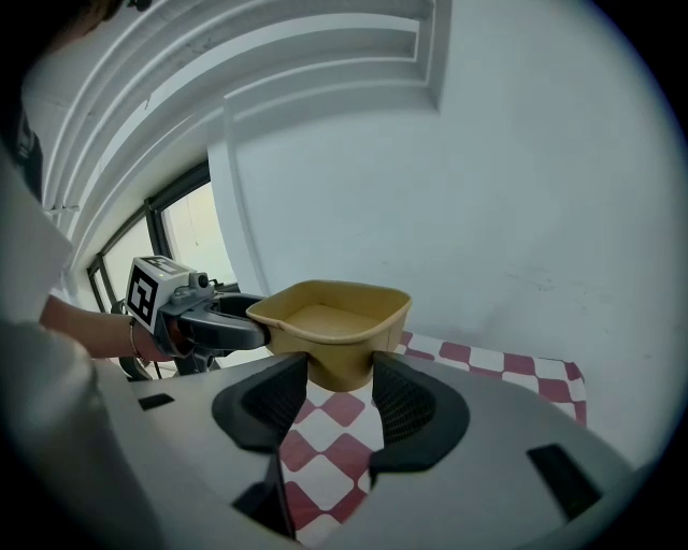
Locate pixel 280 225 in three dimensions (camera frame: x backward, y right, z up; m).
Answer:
(-0.625, -0.259, 0.188)

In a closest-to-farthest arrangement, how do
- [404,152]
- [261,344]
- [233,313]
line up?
[261,344], [233,313], [404,152]

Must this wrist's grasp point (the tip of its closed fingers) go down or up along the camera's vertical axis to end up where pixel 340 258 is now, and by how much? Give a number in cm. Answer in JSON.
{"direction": "up", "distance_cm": 10.6}

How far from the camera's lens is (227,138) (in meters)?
0.480

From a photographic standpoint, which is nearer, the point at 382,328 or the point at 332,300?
the point at 382,328

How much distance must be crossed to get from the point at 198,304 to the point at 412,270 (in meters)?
0.716

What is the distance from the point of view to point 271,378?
0.067m

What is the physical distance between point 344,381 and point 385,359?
3.9 centimetres

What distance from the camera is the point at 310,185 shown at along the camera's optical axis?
0.589 metres

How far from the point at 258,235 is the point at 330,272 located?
1.128ft

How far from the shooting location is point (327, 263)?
672 millimetres

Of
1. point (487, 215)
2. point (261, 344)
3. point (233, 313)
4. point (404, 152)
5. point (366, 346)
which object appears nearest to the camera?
point (366, 346)

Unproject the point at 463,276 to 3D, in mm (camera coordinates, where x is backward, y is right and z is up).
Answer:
(-694, 592, -28)

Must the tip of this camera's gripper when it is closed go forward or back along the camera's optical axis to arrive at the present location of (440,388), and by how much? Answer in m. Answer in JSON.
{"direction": "back", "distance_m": 0.052}

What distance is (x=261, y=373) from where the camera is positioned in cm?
6.9

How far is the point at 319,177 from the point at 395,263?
1.536 ft

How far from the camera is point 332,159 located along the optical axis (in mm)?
565

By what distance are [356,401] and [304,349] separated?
32.2 centimetres

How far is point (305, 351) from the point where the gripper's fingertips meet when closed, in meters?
0.020

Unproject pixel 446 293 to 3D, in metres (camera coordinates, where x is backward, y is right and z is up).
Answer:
(-0.720, 0.508, -0.112)

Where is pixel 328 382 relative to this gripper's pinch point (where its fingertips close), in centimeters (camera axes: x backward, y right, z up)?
(-0.2, -0.4, -3.2)

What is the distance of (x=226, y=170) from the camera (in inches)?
20.35

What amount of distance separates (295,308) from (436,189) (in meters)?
0.721

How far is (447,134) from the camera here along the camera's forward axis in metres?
0.511

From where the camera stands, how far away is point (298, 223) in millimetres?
627

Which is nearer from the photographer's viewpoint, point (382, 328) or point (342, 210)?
point (382, 328)

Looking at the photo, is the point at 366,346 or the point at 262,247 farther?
the point at 262,247
